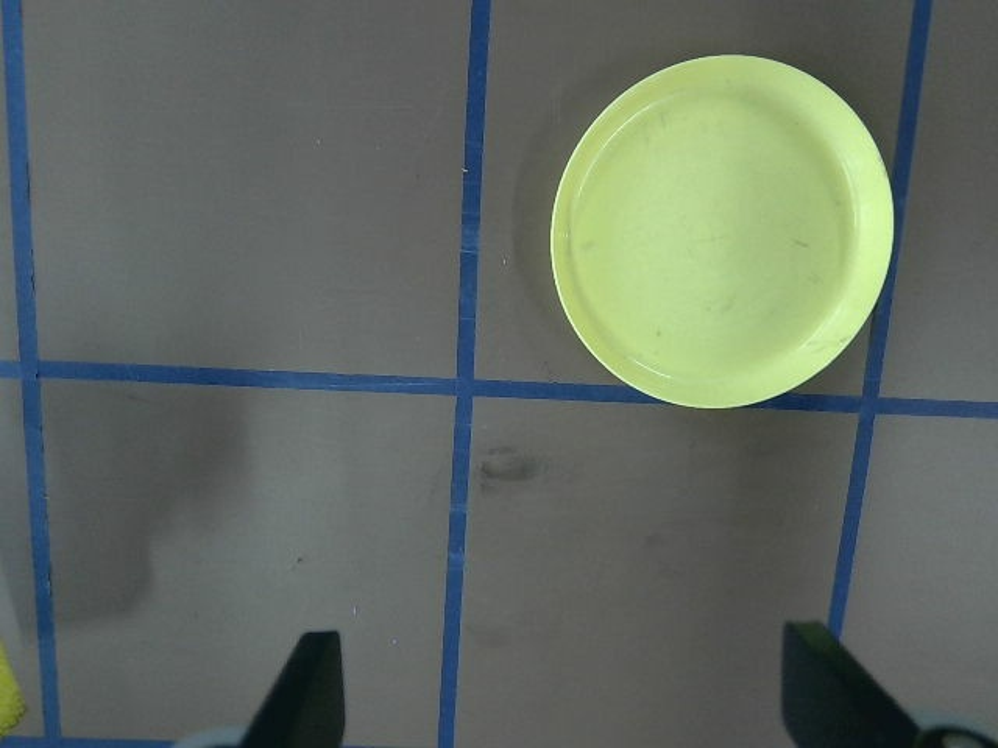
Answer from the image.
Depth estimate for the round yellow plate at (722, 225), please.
It's roughly 39.8 cm from the lens.
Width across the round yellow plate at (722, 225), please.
About 18.5 cm, judging by the image.
